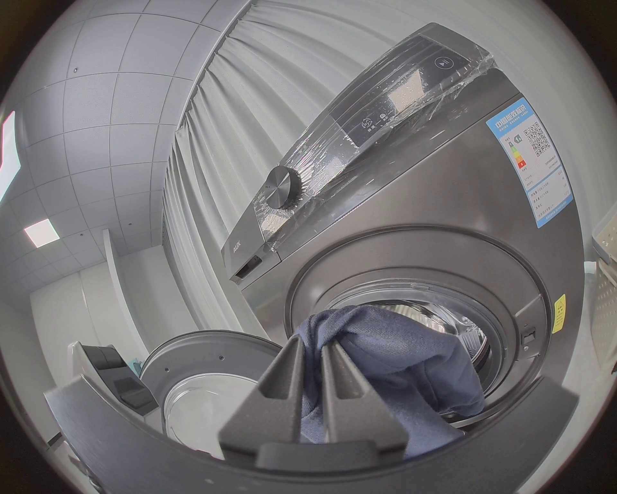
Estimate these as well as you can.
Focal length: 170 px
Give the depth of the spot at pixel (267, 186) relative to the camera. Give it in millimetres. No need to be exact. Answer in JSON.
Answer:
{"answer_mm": 232}
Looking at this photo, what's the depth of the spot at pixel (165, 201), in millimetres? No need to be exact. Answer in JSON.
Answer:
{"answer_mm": 2135}
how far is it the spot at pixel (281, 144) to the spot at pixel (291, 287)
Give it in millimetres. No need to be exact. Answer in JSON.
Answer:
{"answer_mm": 842}
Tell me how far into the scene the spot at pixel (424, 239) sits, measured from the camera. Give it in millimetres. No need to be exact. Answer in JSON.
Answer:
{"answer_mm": 152}
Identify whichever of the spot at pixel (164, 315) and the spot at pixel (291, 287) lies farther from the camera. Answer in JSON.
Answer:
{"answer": "spot at pixel (164, 315)"}
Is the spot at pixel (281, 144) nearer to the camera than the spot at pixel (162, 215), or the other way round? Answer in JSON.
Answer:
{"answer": "spot at pixel (281, 144)"}
